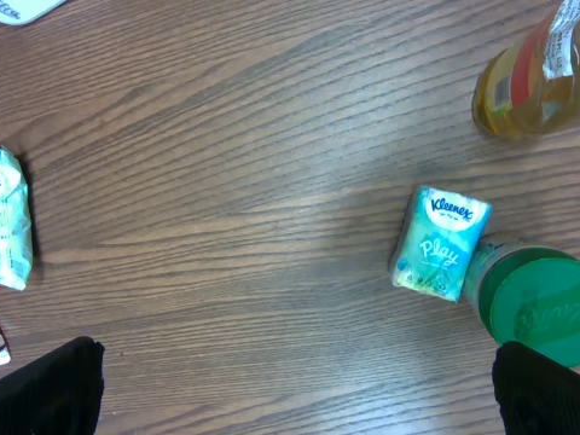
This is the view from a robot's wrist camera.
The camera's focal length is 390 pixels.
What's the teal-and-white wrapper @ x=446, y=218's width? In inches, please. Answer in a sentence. The estimated width of the teal-and-white wrapper @ x=446, y=218 is 1.9 in.
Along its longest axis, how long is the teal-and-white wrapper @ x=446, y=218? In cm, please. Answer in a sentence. The true length of the teal-and-white wrapper @ x=446, y=218, not its pixel size, is 7.3 cm.
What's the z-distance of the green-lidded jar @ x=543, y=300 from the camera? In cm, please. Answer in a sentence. The estimated depth of the green-lidded jar @ x=543, y=300 from the camera is 21.4 cm.
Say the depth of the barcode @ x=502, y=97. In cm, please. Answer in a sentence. The barcode @ x=502, y=97 sits 22.6 cm from the camera.
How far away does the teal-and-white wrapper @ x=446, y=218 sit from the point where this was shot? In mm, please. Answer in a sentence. The z-distance from the camera to the teal-and-white wrapper @ x=446, y=218 is 265 mm.
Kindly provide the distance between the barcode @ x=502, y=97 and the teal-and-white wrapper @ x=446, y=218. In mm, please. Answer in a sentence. The distance separating the barcode @ x=502, y=97 and the teal-and-white wrapper @ x=446, y=218 is roughly 83 mm.
